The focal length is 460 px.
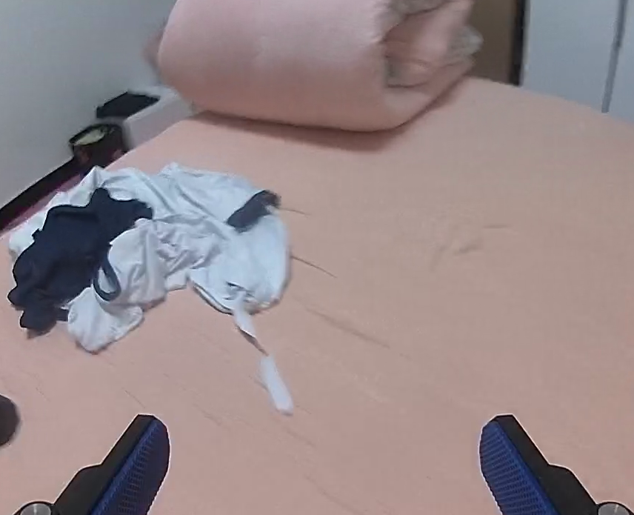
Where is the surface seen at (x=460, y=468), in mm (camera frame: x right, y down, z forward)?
(126, 183, 357)

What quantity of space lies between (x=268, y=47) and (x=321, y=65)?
4.48 inches

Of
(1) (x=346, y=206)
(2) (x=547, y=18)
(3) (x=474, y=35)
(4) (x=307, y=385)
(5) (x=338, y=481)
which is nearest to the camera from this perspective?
(5) (x=338, y=481)

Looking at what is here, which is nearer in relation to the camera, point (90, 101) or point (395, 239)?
point (395, 239)

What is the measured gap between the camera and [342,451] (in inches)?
15.01

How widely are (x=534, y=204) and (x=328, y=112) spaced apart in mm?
407

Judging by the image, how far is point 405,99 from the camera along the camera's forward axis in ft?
2.925

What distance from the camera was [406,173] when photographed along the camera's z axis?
75.7 centimetres

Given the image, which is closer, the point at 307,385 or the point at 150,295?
the point at 307,385

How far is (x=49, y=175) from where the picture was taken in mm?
1851

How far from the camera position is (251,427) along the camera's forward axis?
1.332 ft

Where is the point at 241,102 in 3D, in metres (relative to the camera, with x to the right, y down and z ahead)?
(-0.154, -0.320, 0.899)

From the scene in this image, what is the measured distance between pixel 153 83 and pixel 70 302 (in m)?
2.006

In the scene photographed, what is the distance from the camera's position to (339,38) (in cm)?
71.2

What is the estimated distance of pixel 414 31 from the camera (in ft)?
2.979

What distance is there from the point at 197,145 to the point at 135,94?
141.1 centimetres

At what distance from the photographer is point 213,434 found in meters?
0.401

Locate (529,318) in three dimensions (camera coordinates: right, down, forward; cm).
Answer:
(24.6, 6.7, 48.7)

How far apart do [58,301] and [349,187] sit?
18.55 inches

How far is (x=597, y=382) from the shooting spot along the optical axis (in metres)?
0.406

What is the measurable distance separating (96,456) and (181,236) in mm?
307

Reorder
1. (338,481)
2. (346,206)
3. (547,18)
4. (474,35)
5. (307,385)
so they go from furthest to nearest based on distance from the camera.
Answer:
(547,18), (474,35), (346,206), (307,385), (338,481)

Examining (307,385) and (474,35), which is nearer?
(307,385)
